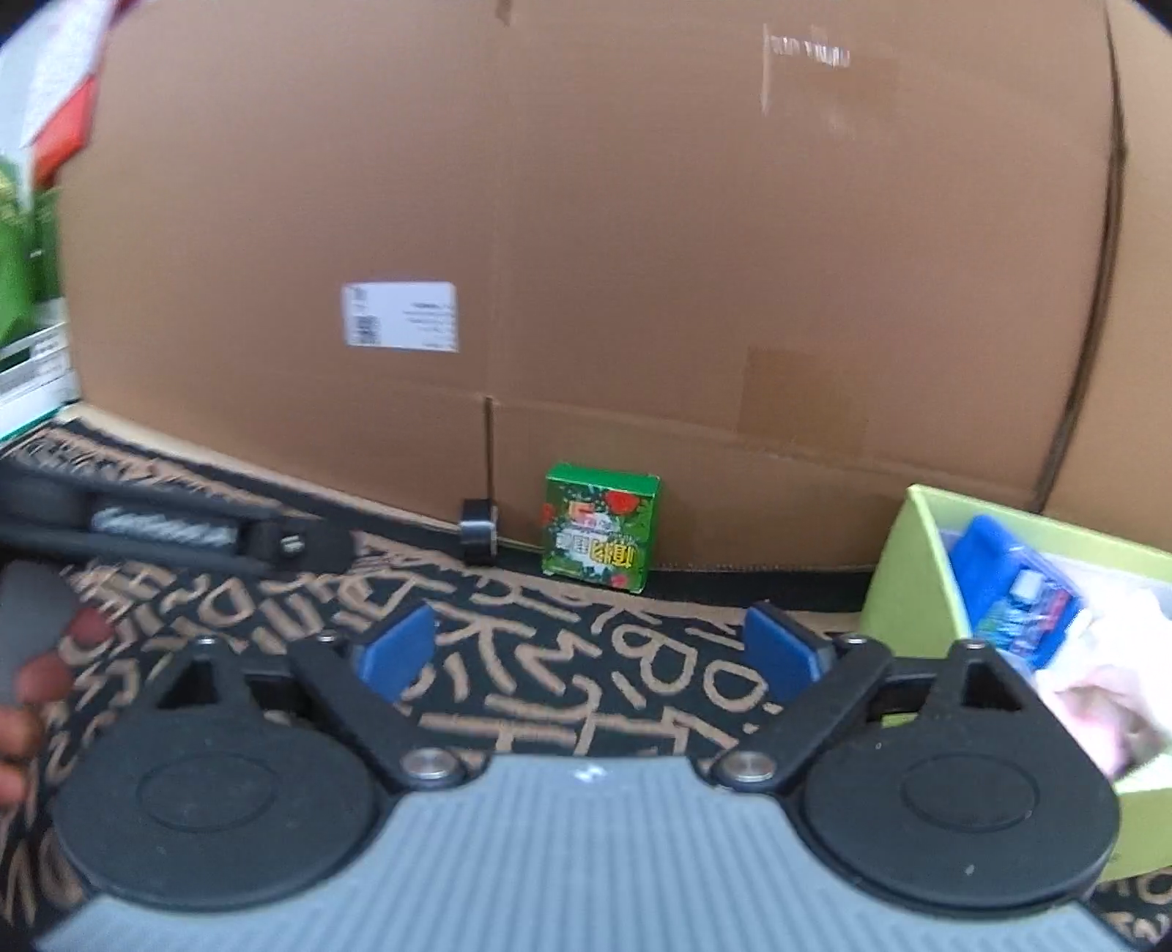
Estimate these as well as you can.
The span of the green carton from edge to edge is 63 mm.
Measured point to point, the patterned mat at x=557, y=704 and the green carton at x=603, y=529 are 100 mm apart.
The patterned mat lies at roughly 253 mm from the camera.
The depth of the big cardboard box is 245 mm.
